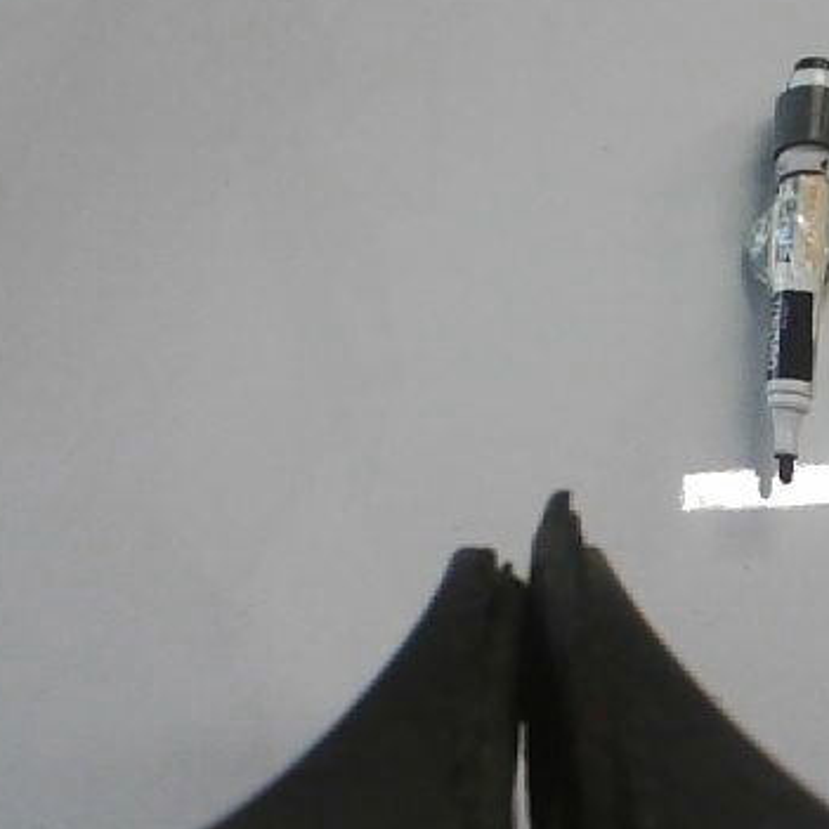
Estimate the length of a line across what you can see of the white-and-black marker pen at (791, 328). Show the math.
Real size ≈ 13.2 cm
Opposite edges: (784, 482), (805, 60)
Size in pixels = sqrt((805 - 784)^2 + (482 - 60)^2) = 423 px
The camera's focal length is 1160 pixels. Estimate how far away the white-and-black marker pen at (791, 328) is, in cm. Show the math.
Depth = focal length * real size / size in pixels = 1160 * 13.2 / 423 = 36.2 cm
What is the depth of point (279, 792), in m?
0.07
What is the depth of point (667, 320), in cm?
38.0
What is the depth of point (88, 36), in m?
0.42
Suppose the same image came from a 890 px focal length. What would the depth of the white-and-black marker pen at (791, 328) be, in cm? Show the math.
Depth = focal length * real size / size in pixels = 890 * 13.2 / 423 = 27.8 cm
